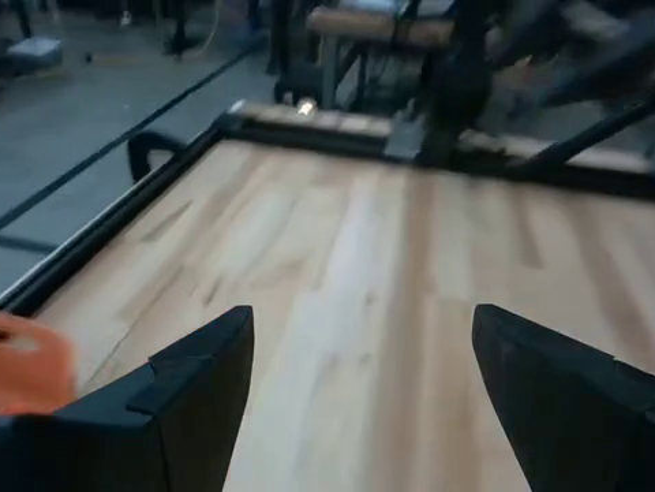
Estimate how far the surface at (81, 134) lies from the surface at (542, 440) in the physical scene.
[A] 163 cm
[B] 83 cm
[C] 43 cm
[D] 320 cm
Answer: [D] 320 cm
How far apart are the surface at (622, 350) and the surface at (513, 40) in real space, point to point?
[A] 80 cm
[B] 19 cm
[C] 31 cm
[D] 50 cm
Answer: [C] 31 cm
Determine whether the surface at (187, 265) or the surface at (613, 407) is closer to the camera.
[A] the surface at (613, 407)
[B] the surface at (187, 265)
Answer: [A] the surface at (613, 407)
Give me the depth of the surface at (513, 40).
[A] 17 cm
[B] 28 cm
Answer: [B] 28 cm
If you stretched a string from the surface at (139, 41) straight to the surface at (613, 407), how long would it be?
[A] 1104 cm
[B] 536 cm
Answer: [B] 536 cm
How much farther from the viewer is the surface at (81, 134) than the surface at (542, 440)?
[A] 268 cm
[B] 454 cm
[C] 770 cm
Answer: [A] 268 cm
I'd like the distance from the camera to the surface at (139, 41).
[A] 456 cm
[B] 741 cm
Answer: [A] 456 cm
